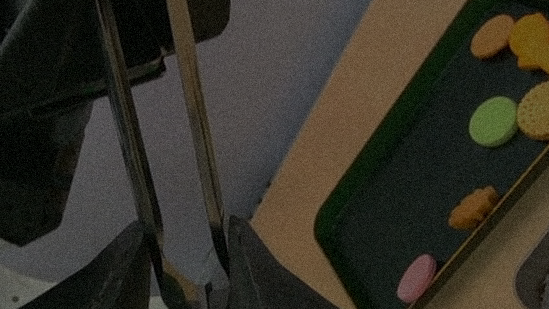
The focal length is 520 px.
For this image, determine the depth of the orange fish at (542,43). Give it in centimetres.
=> 40.9 centimeters
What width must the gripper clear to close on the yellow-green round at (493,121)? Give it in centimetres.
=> 3.9 centimeters
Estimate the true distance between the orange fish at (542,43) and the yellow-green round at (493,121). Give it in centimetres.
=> 7.0 centimeters
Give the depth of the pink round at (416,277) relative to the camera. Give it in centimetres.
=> 43.5 centimeters
